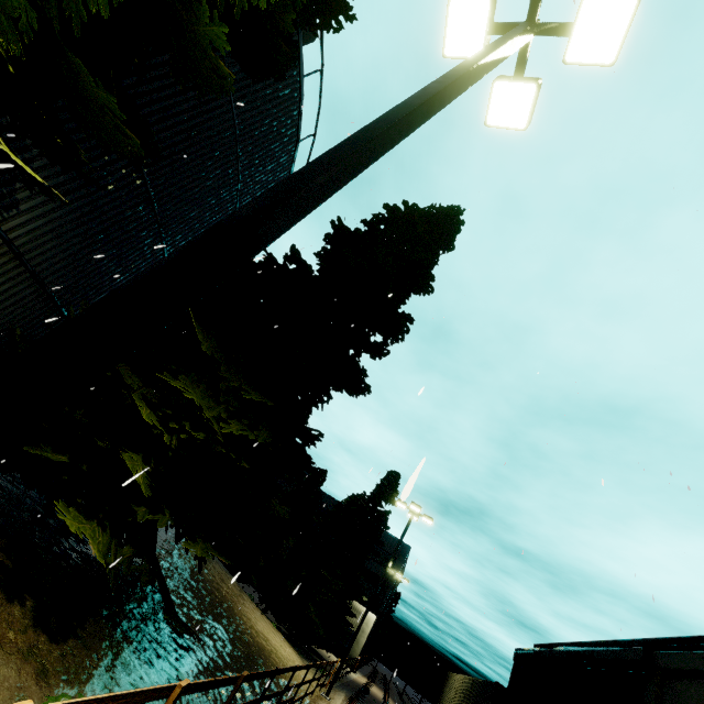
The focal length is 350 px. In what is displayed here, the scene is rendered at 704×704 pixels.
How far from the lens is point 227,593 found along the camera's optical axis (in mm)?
17000

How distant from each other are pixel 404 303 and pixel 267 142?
6.81 meters

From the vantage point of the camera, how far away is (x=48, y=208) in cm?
698

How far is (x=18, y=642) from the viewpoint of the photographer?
15.0 ft

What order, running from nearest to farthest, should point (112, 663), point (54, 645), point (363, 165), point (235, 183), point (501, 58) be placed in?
point (363, 165), point (501, 58), point (54, 645), point (112, 663), point (235, 183)

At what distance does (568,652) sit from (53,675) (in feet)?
28.5

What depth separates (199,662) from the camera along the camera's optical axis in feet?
26.2

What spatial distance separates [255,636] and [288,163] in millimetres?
19080

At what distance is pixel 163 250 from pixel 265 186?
466 cm

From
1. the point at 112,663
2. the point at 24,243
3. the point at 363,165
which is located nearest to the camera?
the point at 363,165

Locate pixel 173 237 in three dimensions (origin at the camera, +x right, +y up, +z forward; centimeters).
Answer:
(-528, 340, 1040)

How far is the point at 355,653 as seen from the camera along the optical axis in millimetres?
37531

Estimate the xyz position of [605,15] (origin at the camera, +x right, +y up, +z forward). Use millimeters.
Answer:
(3225, 4274, 4477)

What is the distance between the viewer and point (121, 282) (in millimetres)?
9812

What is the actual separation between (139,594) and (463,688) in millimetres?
15048

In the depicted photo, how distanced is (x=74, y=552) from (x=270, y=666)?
940 cm

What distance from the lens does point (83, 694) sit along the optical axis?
187 inches

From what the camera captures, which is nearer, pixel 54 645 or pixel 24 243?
pixel 54 645

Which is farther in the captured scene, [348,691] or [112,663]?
[348,691]

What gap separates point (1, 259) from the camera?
6.76m

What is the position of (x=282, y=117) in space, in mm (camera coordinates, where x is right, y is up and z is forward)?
(-2232, 7506, 11250)

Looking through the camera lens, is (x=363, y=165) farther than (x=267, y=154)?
No

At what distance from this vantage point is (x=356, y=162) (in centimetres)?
239
